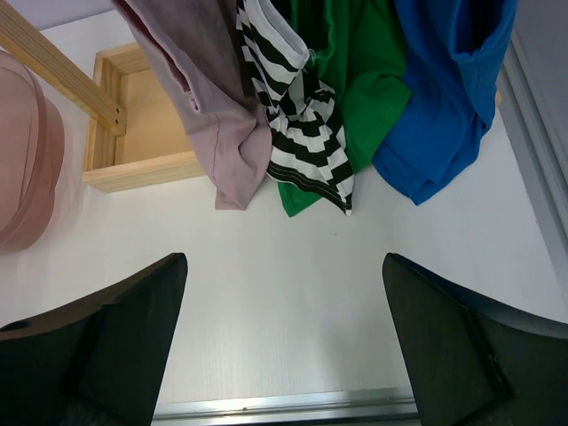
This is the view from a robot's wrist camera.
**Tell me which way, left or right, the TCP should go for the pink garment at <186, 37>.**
Left, as far as I can tell.

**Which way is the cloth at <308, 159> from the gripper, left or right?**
Pretty sure it's right.

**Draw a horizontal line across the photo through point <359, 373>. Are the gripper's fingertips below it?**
No.

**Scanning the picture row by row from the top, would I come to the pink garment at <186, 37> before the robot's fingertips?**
Yes.

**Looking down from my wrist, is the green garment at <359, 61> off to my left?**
no

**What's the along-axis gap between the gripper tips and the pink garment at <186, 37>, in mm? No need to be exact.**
Close to 234 millimetres.

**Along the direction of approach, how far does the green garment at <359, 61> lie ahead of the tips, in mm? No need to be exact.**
361 millimetres ahead.

